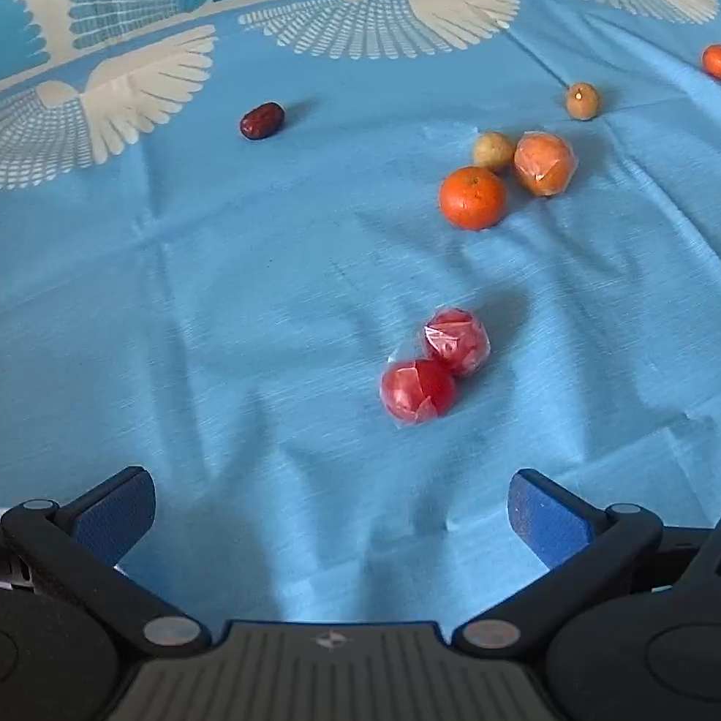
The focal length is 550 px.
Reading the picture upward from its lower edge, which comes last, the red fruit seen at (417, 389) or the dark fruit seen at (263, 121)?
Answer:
The dark fruit
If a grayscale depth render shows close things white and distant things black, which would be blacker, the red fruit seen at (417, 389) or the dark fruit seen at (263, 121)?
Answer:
The dark fruit
